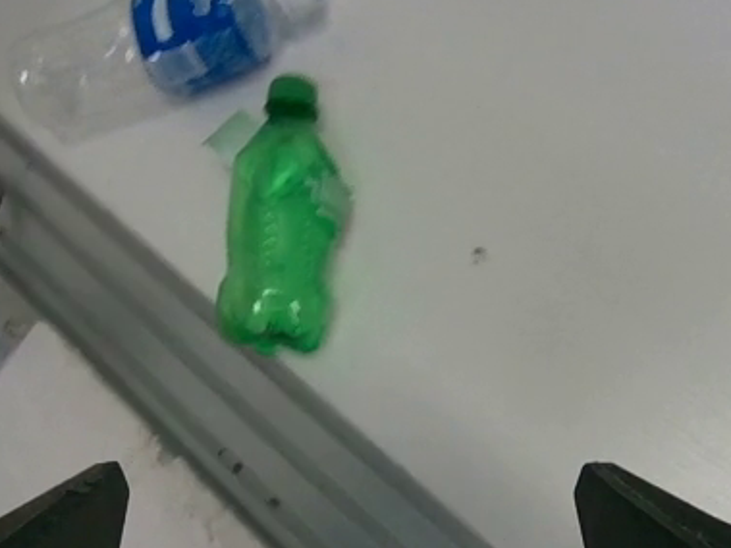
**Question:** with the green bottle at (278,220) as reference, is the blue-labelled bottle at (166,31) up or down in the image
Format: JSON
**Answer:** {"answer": "up"}

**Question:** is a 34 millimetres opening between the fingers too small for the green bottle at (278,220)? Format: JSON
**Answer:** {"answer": true}

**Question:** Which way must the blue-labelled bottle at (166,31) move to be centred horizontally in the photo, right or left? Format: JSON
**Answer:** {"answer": "right"}

